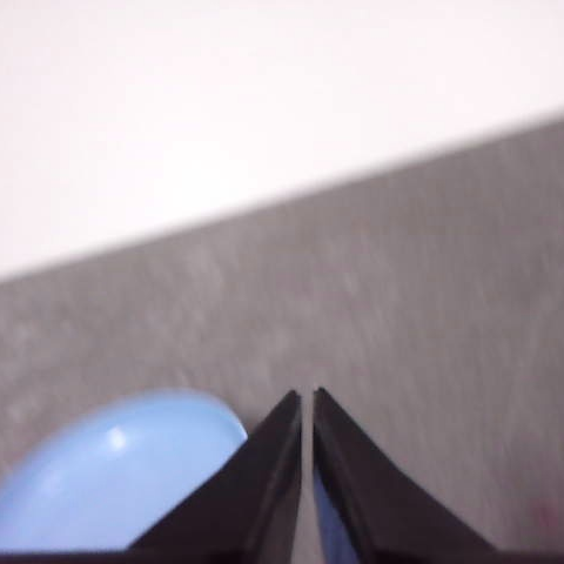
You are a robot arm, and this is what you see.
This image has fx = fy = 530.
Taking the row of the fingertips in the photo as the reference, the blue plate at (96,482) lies below it.
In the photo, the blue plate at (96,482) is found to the left of the gripper.
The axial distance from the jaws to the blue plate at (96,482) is 19.1 cm.
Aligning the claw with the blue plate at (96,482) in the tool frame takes 14.5 cm to the left and 19.3 cm down.
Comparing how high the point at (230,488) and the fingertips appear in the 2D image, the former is lower.
